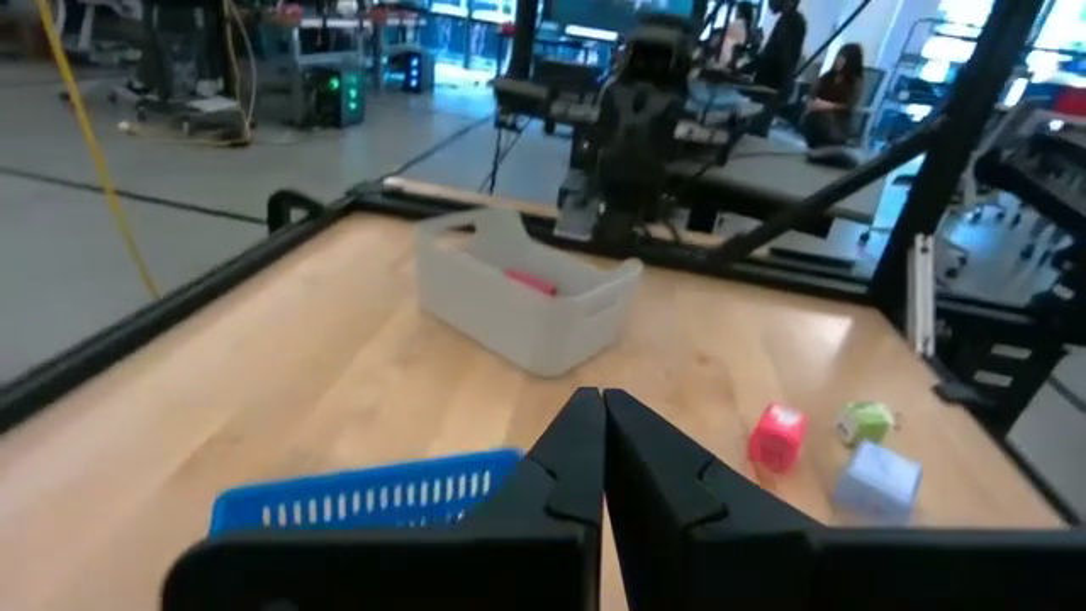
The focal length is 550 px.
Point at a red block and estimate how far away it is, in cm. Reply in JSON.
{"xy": [778, 433], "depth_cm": 40.4}
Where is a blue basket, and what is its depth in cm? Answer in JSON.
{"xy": [419, 493], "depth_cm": 29.9}
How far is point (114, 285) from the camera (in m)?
2.10
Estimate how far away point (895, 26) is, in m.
3.82
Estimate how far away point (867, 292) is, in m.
0.73
